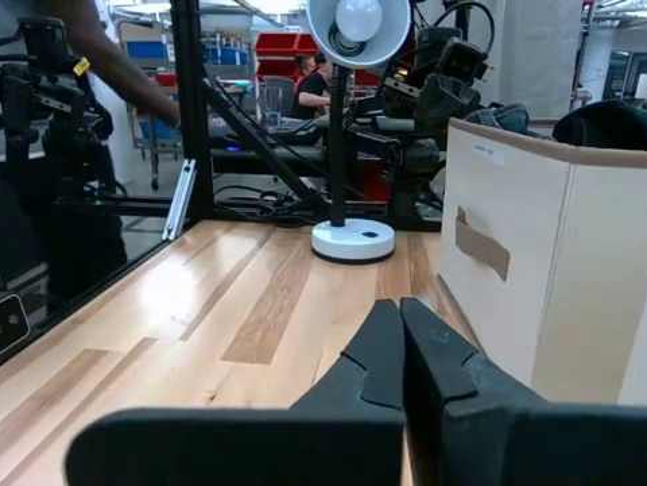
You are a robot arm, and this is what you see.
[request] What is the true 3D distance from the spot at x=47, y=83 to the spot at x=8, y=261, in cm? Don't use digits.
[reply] two hundred twenty-seven centimetres
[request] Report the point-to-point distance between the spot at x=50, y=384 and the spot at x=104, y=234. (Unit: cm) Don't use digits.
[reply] fifty-three centimetres
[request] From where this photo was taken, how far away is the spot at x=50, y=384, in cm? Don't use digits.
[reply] thirty-eight centimetres
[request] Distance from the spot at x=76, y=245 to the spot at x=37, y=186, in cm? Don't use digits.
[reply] thirteen centimetres
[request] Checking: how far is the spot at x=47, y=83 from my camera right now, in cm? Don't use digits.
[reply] seventy centimetres
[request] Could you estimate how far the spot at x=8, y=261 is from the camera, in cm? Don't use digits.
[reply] two hundred fifty centimetres
